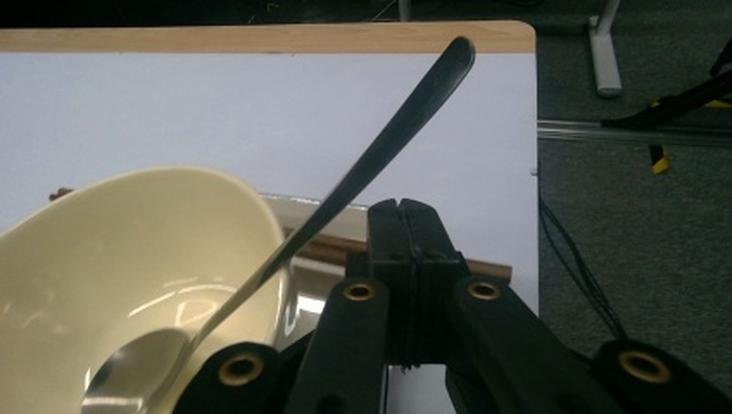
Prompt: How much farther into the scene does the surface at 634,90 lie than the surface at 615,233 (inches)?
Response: ~12.1 inches

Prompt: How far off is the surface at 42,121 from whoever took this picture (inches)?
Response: ~12.6 inches

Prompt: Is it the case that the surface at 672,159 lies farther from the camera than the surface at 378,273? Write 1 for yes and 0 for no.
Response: 1

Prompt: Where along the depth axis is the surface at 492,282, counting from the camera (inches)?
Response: ~2.9 inches

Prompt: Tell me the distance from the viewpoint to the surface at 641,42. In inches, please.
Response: ~55.0 inches

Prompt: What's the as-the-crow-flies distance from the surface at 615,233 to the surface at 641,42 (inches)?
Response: ~36.7 inches

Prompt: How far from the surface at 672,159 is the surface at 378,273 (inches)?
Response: ~51.0 inches

